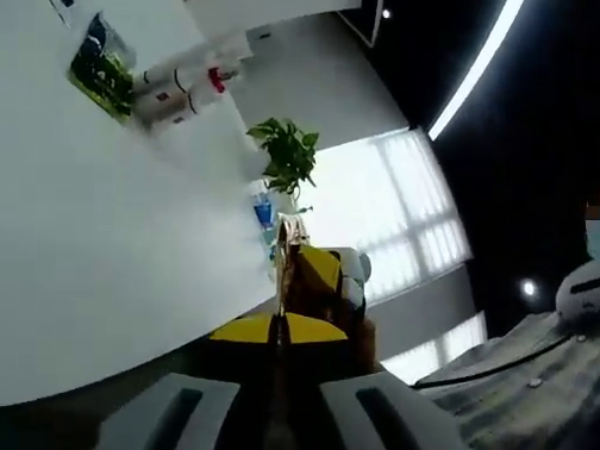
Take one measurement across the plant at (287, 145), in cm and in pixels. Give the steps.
Real span ≈ 33.9 cm
Endpoints: (277, 119), (301, 182)
Span in pixels = √((301 − 277)² + (182 − 119)²) = 67 px
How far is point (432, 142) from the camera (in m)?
2.502
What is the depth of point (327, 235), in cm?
244.5
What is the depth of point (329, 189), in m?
2.542
